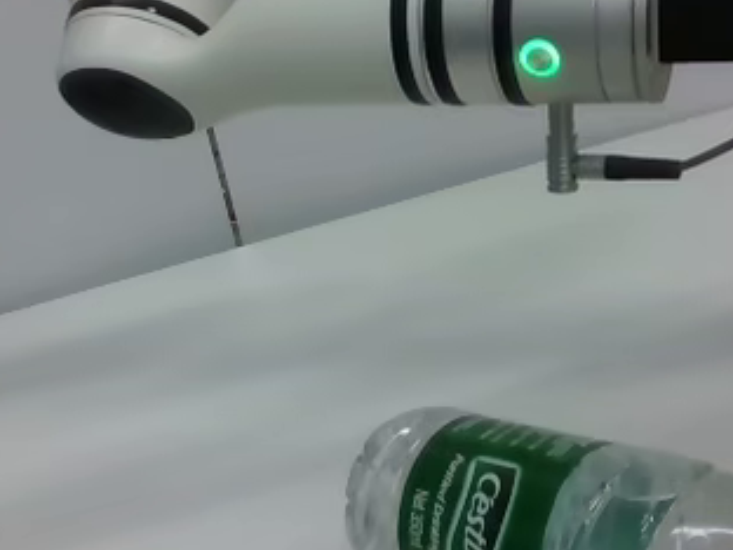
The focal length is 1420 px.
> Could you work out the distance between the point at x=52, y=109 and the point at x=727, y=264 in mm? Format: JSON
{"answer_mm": 399}
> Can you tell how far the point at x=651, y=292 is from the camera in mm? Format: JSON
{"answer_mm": 669}
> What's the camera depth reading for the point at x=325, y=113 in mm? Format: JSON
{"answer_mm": 895}
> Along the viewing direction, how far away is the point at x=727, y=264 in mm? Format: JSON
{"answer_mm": 680}
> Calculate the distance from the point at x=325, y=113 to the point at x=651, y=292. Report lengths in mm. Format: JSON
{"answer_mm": 299}
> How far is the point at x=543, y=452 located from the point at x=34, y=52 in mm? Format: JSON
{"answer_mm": 524}
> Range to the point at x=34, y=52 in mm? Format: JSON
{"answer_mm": 833}
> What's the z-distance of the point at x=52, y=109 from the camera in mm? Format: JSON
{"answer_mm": 834}
